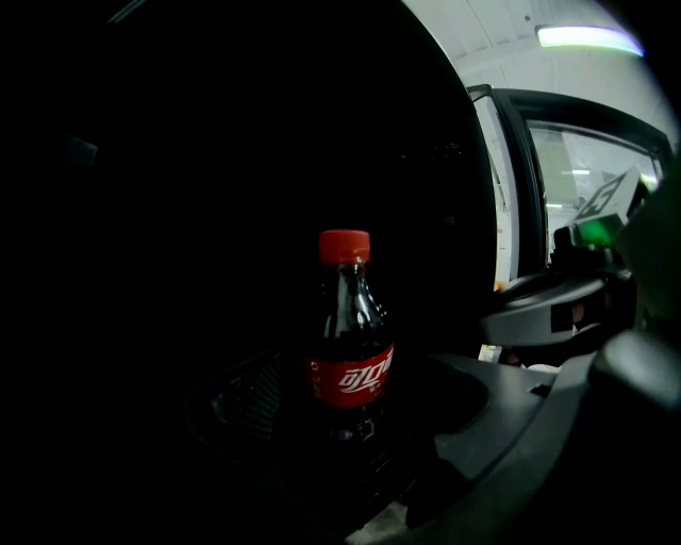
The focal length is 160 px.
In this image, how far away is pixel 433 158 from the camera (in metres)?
0.159

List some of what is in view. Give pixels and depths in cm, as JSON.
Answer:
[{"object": "drink", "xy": [351, 367], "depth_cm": 6.3}]

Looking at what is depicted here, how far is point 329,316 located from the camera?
69 millimetres

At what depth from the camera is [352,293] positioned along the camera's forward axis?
2.81 inches

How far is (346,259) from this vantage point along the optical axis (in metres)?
0.072

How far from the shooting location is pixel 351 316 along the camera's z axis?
0.068 m

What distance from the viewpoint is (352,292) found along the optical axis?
2.82 inches

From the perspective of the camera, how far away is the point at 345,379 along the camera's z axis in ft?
0.209

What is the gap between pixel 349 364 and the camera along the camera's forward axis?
63 millimetres
